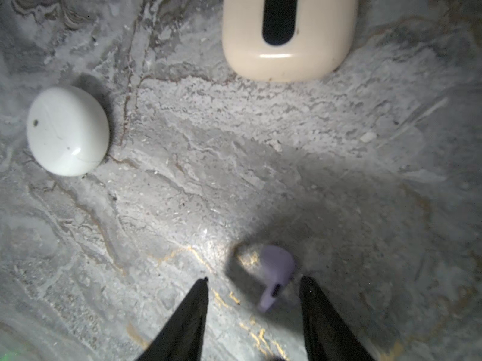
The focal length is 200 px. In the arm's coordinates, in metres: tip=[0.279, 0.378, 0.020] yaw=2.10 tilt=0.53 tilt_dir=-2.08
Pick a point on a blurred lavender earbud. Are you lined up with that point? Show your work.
Blurred lavender earbud: at (276, 274)
Spot straight below the gripper: (258, 279)
Offset right in the image ≈ 0.010 m
Offset up in the image ≈ 0.003 m
Image right, in the arm's axes = (cos(yaw), sin(yaw)) = (cos(2.10), sin(2.10)) = (-0.505, 0.863)
Image up, in the arm's axes = (-sin(yaw), cos(yaw)) = (-0.863, -0.505)
Move = offset right × image right + offset up × image up = 0.010 × (-0.505, 0.863) + 0.003 × (-0.863, -0.505) = (-0.008, 0.007) m
Target = tip + move = (0.279, 0.378) + (-0.008, 0.007) = (0.271, 0.385) m
Distance to move = √((-0.008)² + 0.007²) = 0.011 m
Lined up (within 0.02 m)? 0.011 < 0.02, so yes
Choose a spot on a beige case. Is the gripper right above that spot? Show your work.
Beige case: at (288, 38)
Spot straight below the gripper: (258, 279)
Offset right in the image ≈ 0.018 m
Offset up in the image ≈ 0.097 m
Image right, in the arm's axes = (cos(yaw), sin(yaw)) = (cos(2.10), sin(2.10)) = (-0.505, 0.863)
Image up, in the arm's axes = (-sin(yaw), cos(yaw)) = (-0.863, -0.505)
Move = offset right × image right + offset up × image up = 0.018 × (-0.505, 0.863) + 0.097 × (-0.863, -0.505) = (-0.093, -0.033) m
Target = tip + move = (0.279, 0.378) + (-0.093, -0.033) = (0.186, 0.345) m
Distance to move = √((-0.093)² + (-0.033)²) = 0.099 m
Lined up (within 0.02 m)? 0.099 ≥ 0.02, so no
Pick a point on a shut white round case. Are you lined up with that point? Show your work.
Shut white round case: at (67, 130)
Spot straight below the gripper: (258, 279)
Offset right in the image ≈ -0.100 m
Offset up in the image ≈ 0.072 m
Image right, in the arm's axes = (cos(yaw), sin(yaw)) = (cos(2.10), sin(2.10)) = (-0.505, 0.863)
Image up, in the arm's axes = (-sin(yaw), cos(yaw)) = (-0.863, -0.505)
Move = offset right × image right + offset up × image up = -0.100 × (-0.505, 0.863) + 0.072 × (-0.863, -0.505) = (-0.012, -0.123) m
Target = tip + move = (0.279, 0.378) + (-0.012, -0.123) = (0.267, 0.255) m
Distance to move = √((-0.012)² + (-0.123)²) = 0.124 m
Lined up (within 0.02 m)? 0.124 ≥ 0.02, so no
